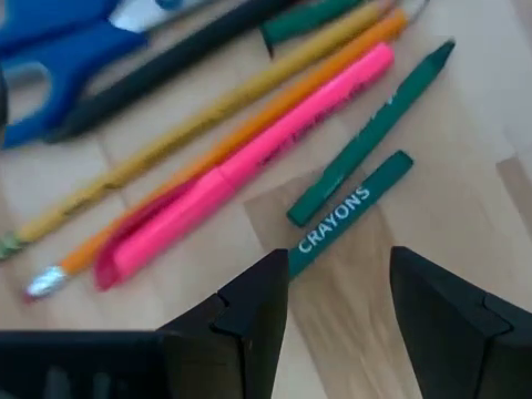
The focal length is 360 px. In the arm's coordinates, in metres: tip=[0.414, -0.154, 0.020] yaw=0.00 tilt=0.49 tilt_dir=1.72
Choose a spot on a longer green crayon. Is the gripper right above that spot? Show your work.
Longer green crayon: at (370, 131)
Going straight down, the gripper lands at: (341, 263)
Offset right in the picture ≈ 0.011 m
Offset up in the picture ≈ 0.047 m
Picture right, in the arm's axes = (cos(yaw), sin(yaw)) = (cos(0.00), sin(0.00)) = (1.000, 0.000)
Picture up, in the arm's axes = (-sin(yaw), cos(yaw)) = (0.000, 1.000)
Move = offset right × picture right + offset up × picture up = 0.011 × (1.000, 0.000) + 0.047 × (0.000, 1.000) = (0.011, 0.047) m
Target = tip + move = (0.414, -0.154) + (0.011, 0.047) = (0.425, -0.107) m
Length of the move = √(0.011² + 0.047²) = 0.048 m
Lined up (within 0.02 m)? 0.048 ≥ 0.02, so no
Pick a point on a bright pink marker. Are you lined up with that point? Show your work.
Bright pink marker: at (246, 166)
Going straight down, the gripper lands at: (341, 263)
Offset right in the picture ≈ -0.034 m
Offset up in the picture ≈ 0.035 m
Picture right, in the arm's axes = (cos(yaw), sin(yaw)) = (cos(0.00), sin(0.00)) = (1.000, 0.000)
Picture up, in the arm's axes = (-sin(yaw), cos(yaw)) = (0.000, 1.000)
Move = offset right × picture right + offset up × picture up = -0.034 × (1.000, 0.000) + 0.035 × (0.000, 1.000) = (-0.034, 0.035) m
Target = tip + move = (0.414, -0.154) + (-0.034, 0.035) = (0.380, -0.119) m
Length of the move = √((-0.034)² + 0.035²) = 0.049 m
Lined up (within 0.02 m)? 0.049 ≥ 0.02, so no
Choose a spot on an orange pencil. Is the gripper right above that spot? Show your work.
Orange pencil: at (233, 140)
Going straight down, the gripper lands at: (341, 263)
Offset right in the picture ≈ -0.040 m
Offset up in the picture ≈ 0.046 m
Picture right, in the arm's axes = (cos(yaw), sin(yaw)) = (cos(0.00), sin(0.00)) = (1.000, 0.000)
Picture up, in the arm's axes = (-sin(yaw), cos(yaw)) = (0.000, 1.000)
Move = offset right × picture right + offset up × picture up = -0.040 × (1.000, 0.000) + 0.046 × (0.000, 1.000) = (-0.040, 0.046) m
Target = tip + move = (0.414, -0.154) + (-0.040, 0.046) = (0.374, -0.108) m
Length of the move = √((-0.040)² + 0.046²) = 0.061 m
Lined up (within 0.02 m)? 0.061 ≥ 0.02, so no
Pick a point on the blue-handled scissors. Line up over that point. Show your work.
Blue-handled scissors: at (57, 67)
Going straight down, the gripper lands at: (341, 263)
Offset right in the picture ≈ -0.108 m
Offset up in the picture ≈ 0.076 m
Picture right, in the arm's axes = (cos(yaw), sin(yaw)) = (cos(0.00), sin(0.00)) = (1.000, 0.000)
Picture up, in the arm's axes = (-sin(yaw), cos(yaw)) = (0.000, 1.000)
Move = offset right × picture right + offset up × picture up = -0.108 × (1.000, 0.000) + 0.076 × (0.000, 1.000) = (-0.108, 0.076) m
Target = tip + move = (0.414, -0.154) + (-0.108, 0.076) = (0.306, -0.078) m
Length of the move = √((-0.108)² + 0.076²) = 0.132 m
Lined up before moving (within 0.02 m)? 0.132 ≥ 0.02, so no
